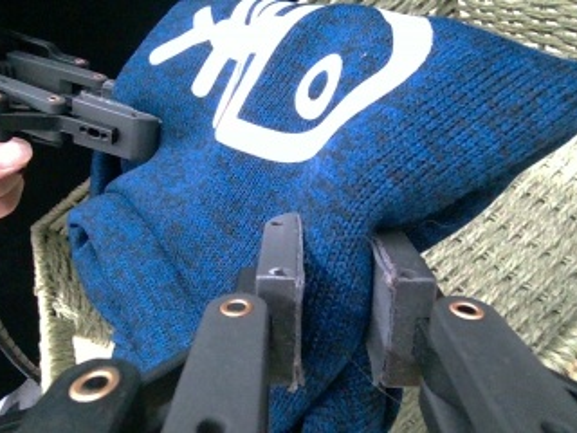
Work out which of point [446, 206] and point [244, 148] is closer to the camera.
point [446, 206]
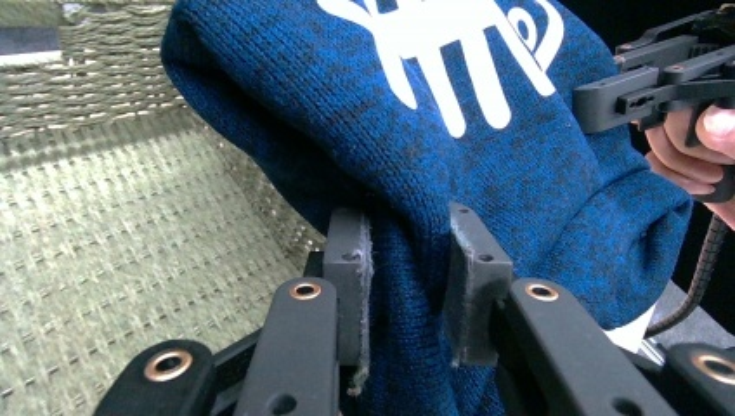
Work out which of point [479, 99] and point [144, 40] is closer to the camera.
point [479, 99]
